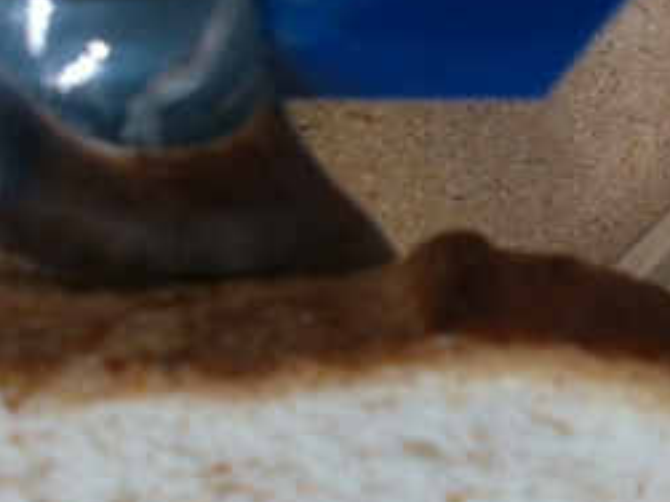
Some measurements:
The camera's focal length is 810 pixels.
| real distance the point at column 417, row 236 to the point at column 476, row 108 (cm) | 3.6 |
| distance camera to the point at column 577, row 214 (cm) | 21.7 |
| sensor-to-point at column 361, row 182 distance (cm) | 20.9 |
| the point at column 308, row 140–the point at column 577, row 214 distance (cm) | 7.5 |
